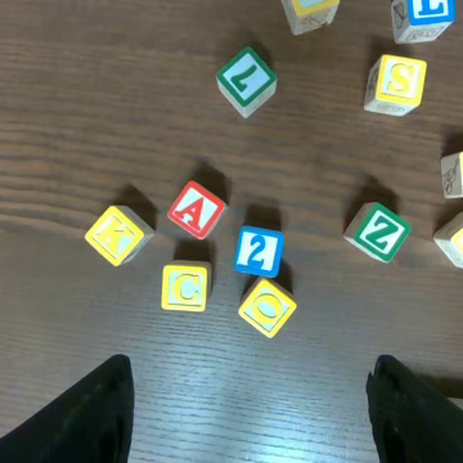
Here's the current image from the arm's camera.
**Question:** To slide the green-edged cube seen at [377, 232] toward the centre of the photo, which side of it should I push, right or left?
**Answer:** right

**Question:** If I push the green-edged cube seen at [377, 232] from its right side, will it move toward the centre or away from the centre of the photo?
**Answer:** toward the centre

